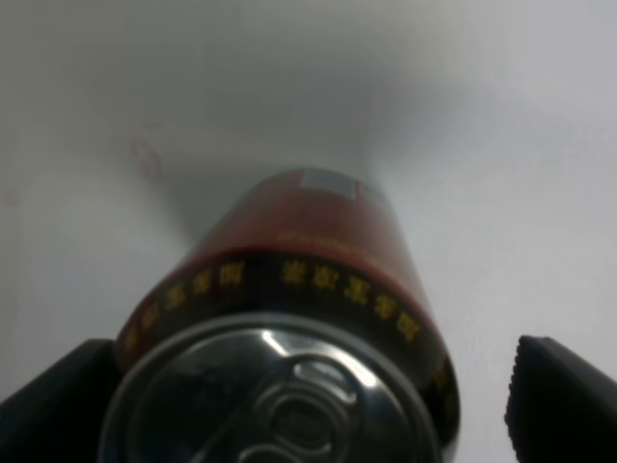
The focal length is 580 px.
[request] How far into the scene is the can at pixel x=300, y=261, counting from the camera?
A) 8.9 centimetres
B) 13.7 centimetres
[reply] A)
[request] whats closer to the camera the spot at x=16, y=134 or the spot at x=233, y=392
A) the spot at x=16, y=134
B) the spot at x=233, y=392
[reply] B)
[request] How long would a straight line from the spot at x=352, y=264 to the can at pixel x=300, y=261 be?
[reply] 0.8 centimetres
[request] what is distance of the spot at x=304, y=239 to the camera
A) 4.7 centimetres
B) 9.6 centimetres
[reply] B)
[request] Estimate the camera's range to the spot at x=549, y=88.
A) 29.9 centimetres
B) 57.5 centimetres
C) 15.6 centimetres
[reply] C)
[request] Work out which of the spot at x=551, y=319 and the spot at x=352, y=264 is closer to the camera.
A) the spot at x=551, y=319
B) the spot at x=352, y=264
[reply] B)
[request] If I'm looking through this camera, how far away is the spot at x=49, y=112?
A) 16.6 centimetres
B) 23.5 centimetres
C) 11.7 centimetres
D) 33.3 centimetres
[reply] A)
